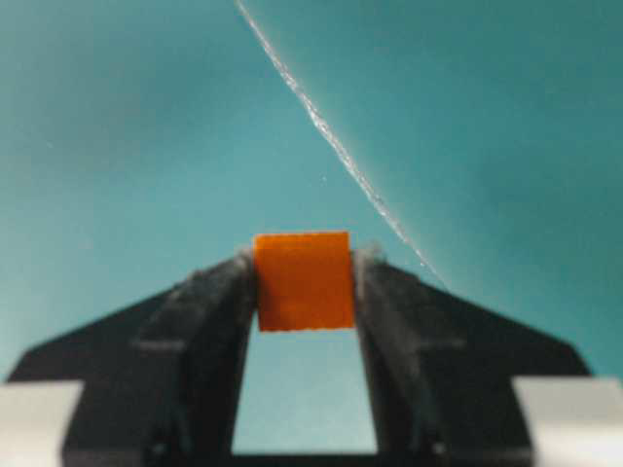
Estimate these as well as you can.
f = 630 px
Relative to the camera, the surface at (192, 107) sits at a depth of 331 millimeters.
The surface at (274, 436) and the surface at (480, 389) are 261 millimeters apart.
The surface at (70, 248) lies at roughly 324 millimeters from the camera.
Seen from the camera, the surface at (480, 389) lies at a depth of 82 millimeters.
